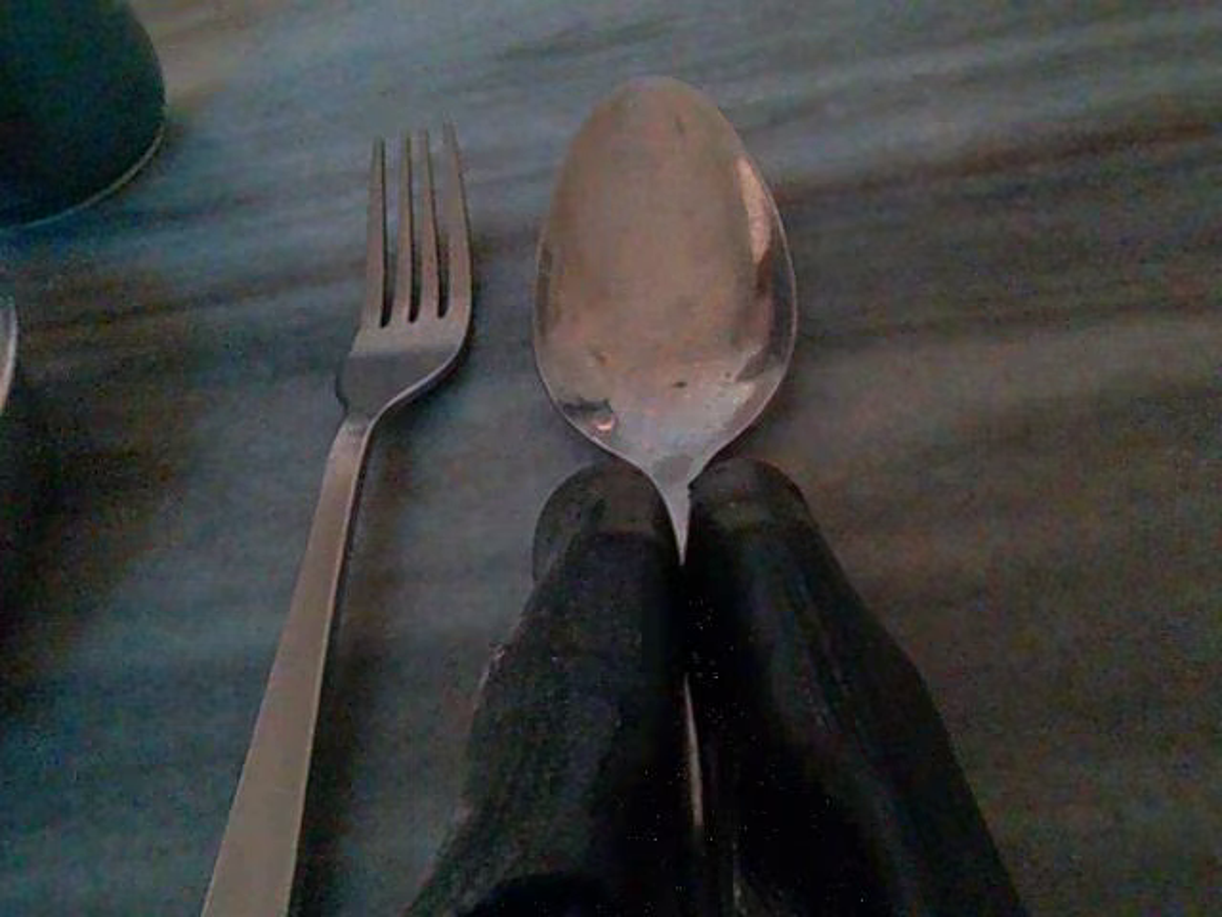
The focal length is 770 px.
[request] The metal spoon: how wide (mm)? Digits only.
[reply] 46
